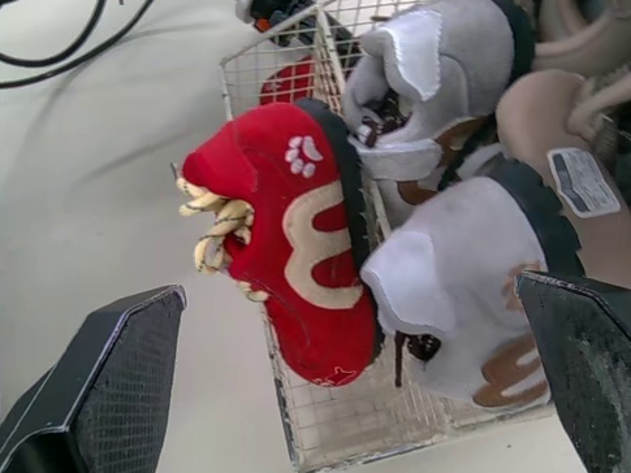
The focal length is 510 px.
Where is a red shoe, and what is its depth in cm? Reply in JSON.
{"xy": [285, 159], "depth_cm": 20.1}
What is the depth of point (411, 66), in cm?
19.1
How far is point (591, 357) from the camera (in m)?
0.079
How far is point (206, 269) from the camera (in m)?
0.225
